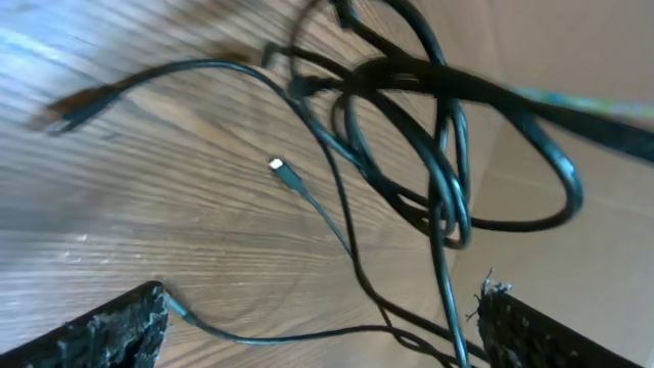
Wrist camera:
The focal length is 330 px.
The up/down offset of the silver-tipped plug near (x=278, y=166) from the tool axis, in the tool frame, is 3.3 cm down.
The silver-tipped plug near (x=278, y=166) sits 18.4 cm from the gripper's fingertips.
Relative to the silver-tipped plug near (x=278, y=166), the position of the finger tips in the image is lower.
